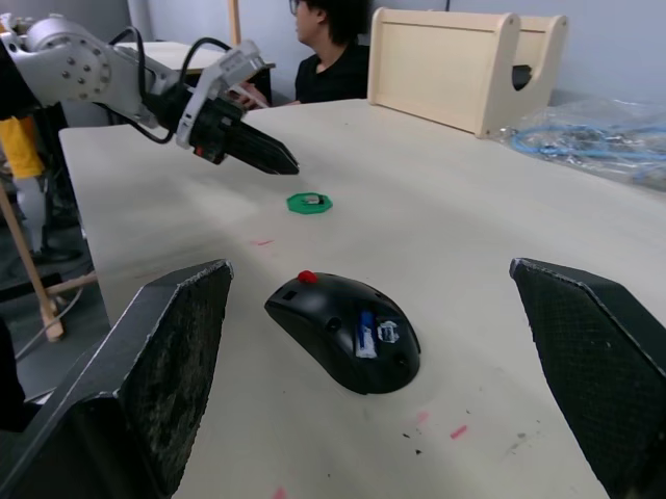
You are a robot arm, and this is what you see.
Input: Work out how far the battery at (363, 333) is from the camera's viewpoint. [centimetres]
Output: Its depth is about 23.1cm.
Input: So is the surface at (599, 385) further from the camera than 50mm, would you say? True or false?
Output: true
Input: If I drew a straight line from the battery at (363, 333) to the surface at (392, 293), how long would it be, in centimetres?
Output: My estimate is 7.5cm.
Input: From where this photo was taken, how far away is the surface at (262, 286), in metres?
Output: Estimated at 0.305m.
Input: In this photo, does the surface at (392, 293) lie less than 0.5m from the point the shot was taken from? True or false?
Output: true
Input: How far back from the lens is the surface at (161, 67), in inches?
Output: 14.8in.
